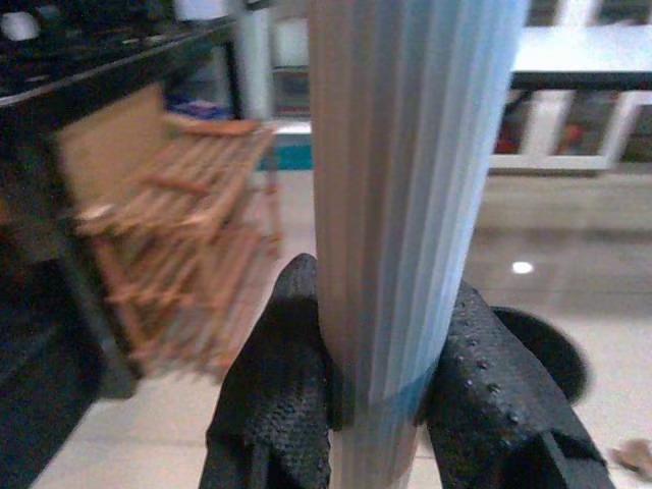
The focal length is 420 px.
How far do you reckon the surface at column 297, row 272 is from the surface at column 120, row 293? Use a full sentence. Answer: Measured point to point, the surface at column 297, row 272 and the surface at column 120, row 293 are 0.887 m apart.
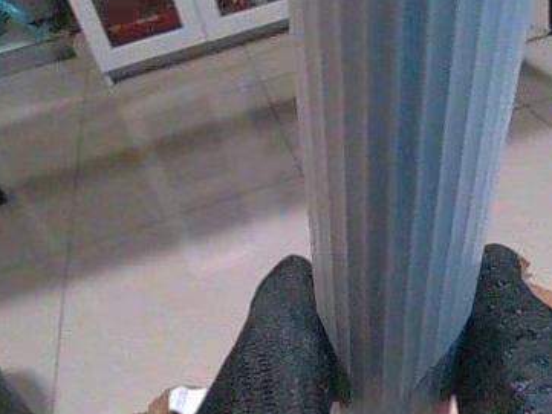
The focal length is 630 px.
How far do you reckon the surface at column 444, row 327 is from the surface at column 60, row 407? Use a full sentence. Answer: Measured point to point, the surface at column 444, row 327 and the surface at column 60, row 407 are 1.041 m apart.
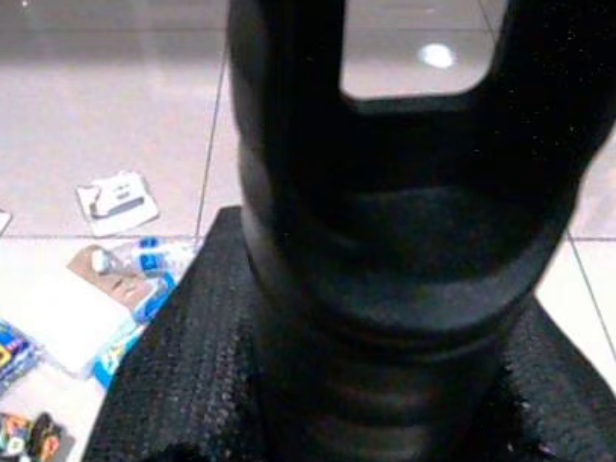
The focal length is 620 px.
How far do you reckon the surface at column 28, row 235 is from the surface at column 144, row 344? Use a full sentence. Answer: Measured point to point, the surface at column 28, row 235 and the surface at column 144, row 344 are 0.889 m apart.
